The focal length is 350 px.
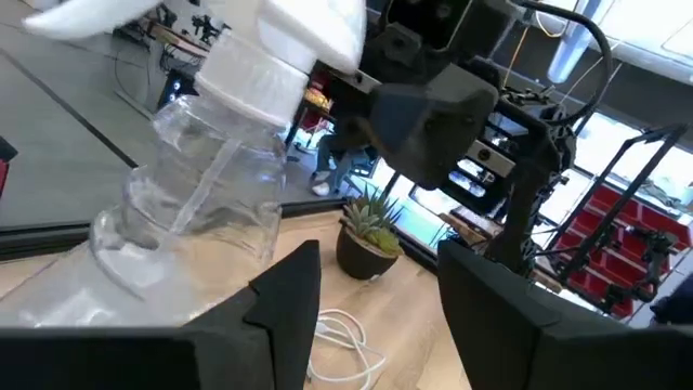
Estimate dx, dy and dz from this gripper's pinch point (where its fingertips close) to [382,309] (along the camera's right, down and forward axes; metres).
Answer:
(0.039, 0.139, 0.398)

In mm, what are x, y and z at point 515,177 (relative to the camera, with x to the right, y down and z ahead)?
(95, -13, 199)

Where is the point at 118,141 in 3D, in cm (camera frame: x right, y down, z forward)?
(-167.3, -42.4, 252.8)

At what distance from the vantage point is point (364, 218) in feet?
1.821

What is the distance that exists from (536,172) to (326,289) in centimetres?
34.5

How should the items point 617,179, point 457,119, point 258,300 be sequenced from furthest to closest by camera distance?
point 617,179 → point 457,119 → point 258,300

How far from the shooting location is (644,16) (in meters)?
3.212

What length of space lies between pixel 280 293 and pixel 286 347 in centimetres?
1.0

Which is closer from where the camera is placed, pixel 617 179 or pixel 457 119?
pixel 457 119

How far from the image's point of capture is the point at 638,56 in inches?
137.17

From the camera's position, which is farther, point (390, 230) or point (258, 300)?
point (390, 230)

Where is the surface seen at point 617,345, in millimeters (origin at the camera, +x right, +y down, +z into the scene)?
(34, 18, 44)

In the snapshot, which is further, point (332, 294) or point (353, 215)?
point (353, 215)

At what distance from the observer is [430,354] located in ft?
1.503

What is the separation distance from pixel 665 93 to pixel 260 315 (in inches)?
185.87

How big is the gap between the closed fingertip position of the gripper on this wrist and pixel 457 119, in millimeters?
104

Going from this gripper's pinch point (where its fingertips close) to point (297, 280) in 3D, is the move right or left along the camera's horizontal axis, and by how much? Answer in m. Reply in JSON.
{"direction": "left", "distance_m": 0.022}

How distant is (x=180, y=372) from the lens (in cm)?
3.6

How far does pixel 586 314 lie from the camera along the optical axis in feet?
0.207

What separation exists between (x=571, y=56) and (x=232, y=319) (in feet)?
14.218

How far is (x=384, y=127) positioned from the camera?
19.7cm

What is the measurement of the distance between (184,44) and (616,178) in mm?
3846

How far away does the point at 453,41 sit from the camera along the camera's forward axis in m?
0.209

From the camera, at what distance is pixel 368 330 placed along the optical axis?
0.443 m

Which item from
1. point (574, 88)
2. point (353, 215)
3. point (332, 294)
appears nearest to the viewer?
point (332, 294)

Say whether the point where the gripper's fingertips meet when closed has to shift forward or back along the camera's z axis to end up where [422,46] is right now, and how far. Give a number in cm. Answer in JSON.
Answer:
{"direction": "forward", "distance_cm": 10.4}

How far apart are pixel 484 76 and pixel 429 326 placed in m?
0.415
